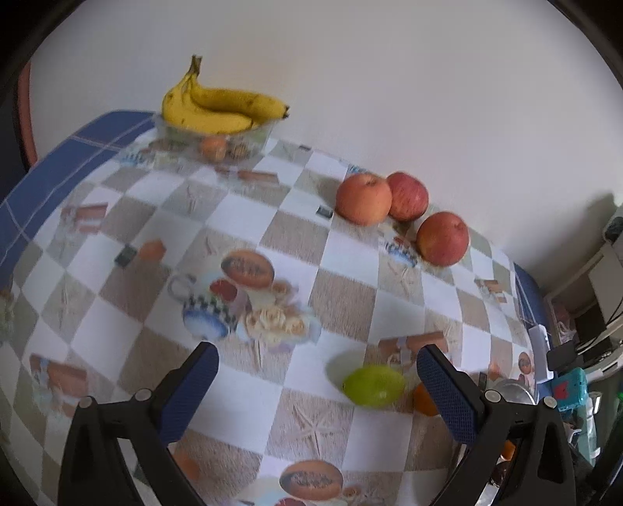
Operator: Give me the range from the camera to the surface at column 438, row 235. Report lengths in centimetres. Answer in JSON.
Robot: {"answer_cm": 28.4}
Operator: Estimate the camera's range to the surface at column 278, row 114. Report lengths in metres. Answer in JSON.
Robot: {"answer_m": 0.266}
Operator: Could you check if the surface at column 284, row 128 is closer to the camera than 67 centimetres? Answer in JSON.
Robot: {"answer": true}
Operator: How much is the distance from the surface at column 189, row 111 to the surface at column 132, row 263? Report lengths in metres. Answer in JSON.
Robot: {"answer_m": 0.236}
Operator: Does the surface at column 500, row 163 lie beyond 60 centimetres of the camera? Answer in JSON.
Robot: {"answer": false}
